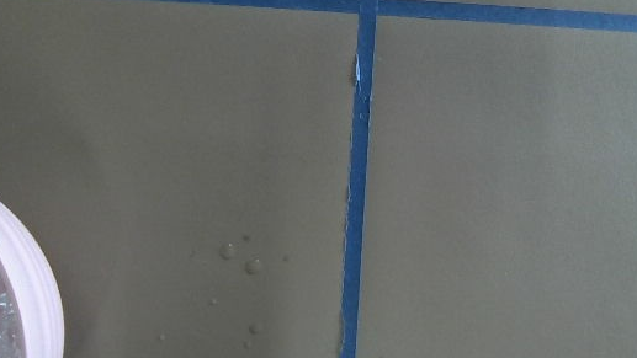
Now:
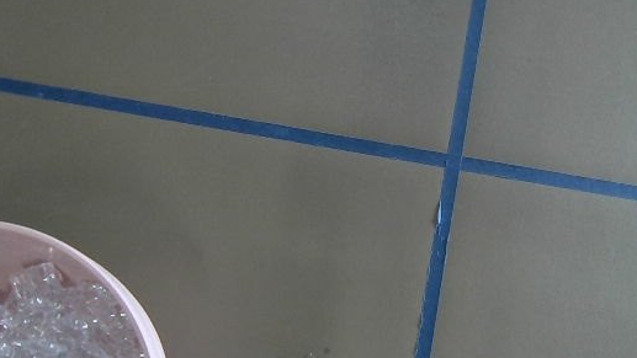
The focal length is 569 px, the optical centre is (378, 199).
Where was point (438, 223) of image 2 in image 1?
[356, 80]
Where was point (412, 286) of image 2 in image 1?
[334, 156]
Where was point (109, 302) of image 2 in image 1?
out of view
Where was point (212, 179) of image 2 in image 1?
[85, 57]
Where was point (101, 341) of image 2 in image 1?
out of view
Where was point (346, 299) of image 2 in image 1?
[261, 179]
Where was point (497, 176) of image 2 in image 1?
[421, 17]
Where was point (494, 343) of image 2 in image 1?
[433, 209]
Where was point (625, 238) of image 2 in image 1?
[574, 74]
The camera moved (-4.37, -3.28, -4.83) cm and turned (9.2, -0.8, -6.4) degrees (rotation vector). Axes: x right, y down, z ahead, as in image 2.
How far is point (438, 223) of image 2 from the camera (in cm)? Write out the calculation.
Match in image 1: (356, 80)
Lens distortion: small
Without the rotation = (356, 80) rotated by (-9.2, 0.8, 6.4) degrees = (372, 172)
Disparity in x = 372 - 438 = -66 px
Pixels from centre = 372 - 378 = -6 px
Depth = (focal length * move right - pixels from centre * move ahead) / disparity = (569 * (-4.37) - (-6) * (-4.83)) / (-66) = (-2486.53 - 28.98) / (-66) = -2515.51 / (-66) = 38.1 cm
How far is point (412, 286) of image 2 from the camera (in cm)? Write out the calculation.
Match in image 1: (334, 156)
Lens distortion: small
Without the rotation = (334, 156) rotated by (-9.2, 0.8, 6.4) degrees = (342, 243)
Disparity in x = 342 - 412 = -70 px
Pixels from centre = 342 - 378 = -36 px
Depth = (focal length * move right - pixels from centre * move ahead) / disparity = (569 * (-4.37) - (-36) * (-4.83)) / (-70) = (-2486.53 - 173.88) / (-70) = -2660.41 / (-70) = 38.0 cm
